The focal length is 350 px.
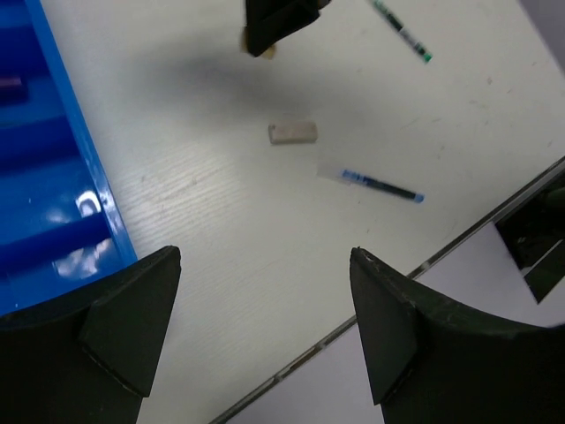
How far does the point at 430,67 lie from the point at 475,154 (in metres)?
0.137

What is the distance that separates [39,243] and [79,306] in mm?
220

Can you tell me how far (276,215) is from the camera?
1.200 feet

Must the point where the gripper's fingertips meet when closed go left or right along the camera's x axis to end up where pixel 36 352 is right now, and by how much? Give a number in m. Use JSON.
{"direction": "left", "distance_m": 0.038}

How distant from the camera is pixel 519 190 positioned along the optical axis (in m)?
0.490

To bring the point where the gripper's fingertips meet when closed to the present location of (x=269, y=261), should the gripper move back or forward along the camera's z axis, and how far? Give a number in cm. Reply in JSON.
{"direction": "forward", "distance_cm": 20.4}

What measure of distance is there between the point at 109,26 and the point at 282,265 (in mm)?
305

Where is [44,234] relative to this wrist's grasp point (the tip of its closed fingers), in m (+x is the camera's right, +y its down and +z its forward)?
(-0.162, -0.003, 0.099)

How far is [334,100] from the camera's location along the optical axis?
0.421 metres

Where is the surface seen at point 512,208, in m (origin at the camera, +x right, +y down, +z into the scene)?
(0.325, -0.009, 0.471)

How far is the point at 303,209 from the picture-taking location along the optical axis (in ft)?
1.237

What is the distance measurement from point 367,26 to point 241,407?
481 mm

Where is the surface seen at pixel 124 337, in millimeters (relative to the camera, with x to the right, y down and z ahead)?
(-43, 35, 97)

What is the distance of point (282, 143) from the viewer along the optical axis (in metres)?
0.385

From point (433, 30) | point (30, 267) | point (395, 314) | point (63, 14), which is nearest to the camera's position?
point (395, 314)

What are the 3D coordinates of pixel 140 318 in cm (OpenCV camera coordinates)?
(-4.2, 3.2, 10.8)

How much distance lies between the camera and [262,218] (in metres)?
0.360

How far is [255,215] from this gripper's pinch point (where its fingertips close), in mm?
210

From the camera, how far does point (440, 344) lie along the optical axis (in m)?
0.067

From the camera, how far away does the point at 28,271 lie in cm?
28.3

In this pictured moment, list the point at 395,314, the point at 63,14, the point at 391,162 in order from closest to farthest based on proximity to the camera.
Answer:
the point at 395,314, the point at 63,14, the point at 391,162

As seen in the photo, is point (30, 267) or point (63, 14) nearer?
point (30, 267)

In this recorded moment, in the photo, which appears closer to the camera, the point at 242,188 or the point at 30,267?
the point at 30,267

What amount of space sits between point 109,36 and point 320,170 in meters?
0.261

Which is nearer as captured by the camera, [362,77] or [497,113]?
[362,77]

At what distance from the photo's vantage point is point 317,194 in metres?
0.386

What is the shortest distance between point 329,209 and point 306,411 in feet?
0.672
